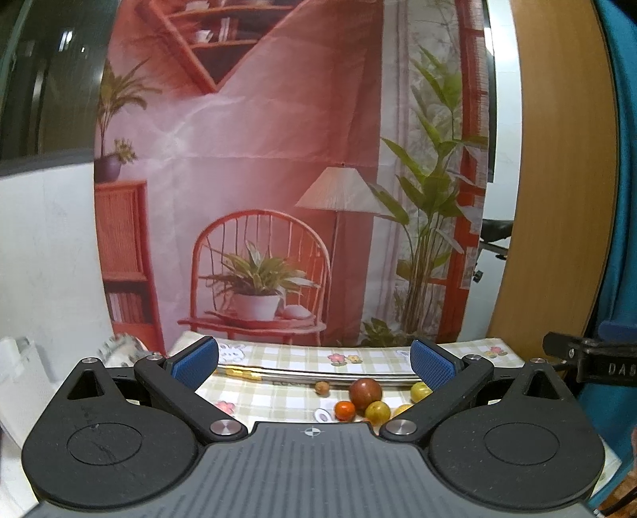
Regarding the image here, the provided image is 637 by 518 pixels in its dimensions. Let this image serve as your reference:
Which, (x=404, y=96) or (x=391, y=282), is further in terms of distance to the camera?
(x=391, y=282)

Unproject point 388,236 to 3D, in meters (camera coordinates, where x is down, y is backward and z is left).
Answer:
(-0.093, -0.842, -0.219)

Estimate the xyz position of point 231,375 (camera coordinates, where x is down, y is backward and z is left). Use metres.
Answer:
(0.225, -0.583, 0.172)

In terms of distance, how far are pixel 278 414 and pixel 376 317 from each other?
0.51 meters

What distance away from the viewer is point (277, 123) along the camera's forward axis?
716 millimetres

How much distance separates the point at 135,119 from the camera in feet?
2.16

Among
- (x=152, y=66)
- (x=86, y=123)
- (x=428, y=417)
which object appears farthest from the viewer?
(x=86, y=123)

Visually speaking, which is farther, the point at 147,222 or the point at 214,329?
the point at 214,329

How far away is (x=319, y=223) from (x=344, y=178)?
0.462ft

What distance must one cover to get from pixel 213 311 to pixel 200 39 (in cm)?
81.8

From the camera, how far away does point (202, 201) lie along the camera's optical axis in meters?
0.76

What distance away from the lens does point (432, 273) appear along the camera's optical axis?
0.89 meters

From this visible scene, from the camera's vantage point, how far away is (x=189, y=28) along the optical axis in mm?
590

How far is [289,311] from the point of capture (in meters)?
0.89

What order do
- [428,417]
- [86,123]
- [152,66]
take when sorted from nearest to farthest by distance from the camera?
[428,417] < [152,66] < [86,123]

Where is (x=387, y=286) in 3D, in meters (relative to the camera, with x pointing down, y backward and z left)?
(0.054, -0.890, -0.227)

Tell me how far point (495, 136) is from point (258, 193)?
3.765 ft

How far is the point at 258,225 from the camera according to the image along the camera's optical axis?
0.80 metres

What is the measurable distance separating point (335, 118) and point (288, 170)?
0.19 m

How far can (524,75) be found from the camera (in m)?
0.55

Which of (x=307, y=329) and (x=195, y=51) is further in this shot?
(x=307, y=329)

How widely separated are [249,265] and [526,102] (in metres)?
0.94

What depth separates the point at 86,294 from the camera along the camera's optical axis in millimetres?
991
